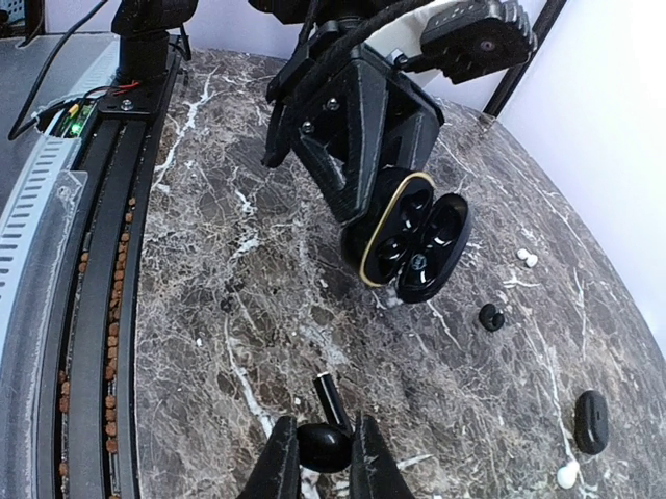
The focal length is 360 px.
Is point (158, 222) nearer the camera than point (111, 66), or is it the reverse? Tell me briefly. Answer: Point (158, 222), by the look of it.
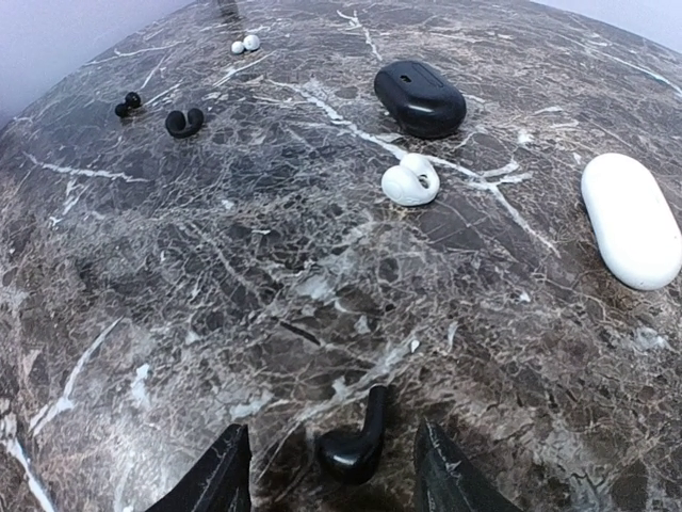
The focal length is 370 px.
Is point (520, 170) nearer the camera than point (209, 481), or is it the reverse? Tell me briefly. Answer: Point (209, 481), by the look of it.
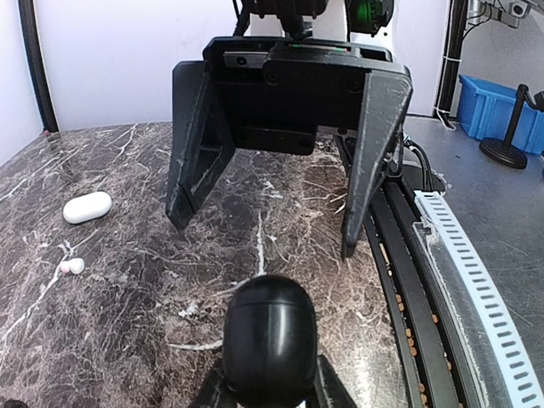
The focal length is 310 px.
Is point (133, 220) nearer the camera than point (224, 349), or is it the reverse? Tell me briefly. Answer: Point (224, 349), by the look of it.
